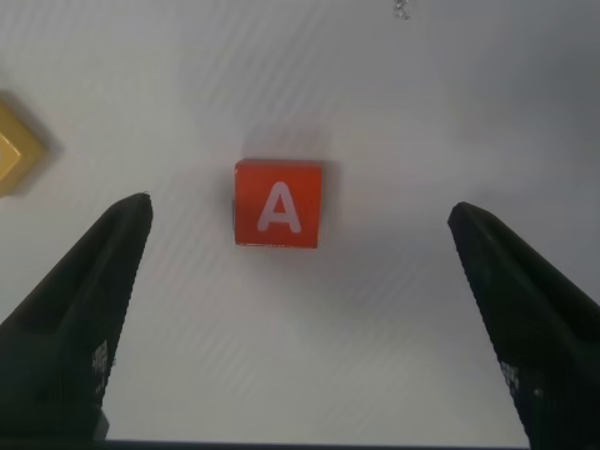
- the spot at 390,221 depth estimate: 16 centimeters
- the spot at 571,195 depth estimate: 16 centimeters
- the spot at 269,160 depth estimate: 15 centimeters
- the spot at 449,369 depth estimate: 18 centimeters
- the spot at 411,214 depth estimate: 16 centimeters
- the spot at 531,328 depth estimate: 9 centimeters
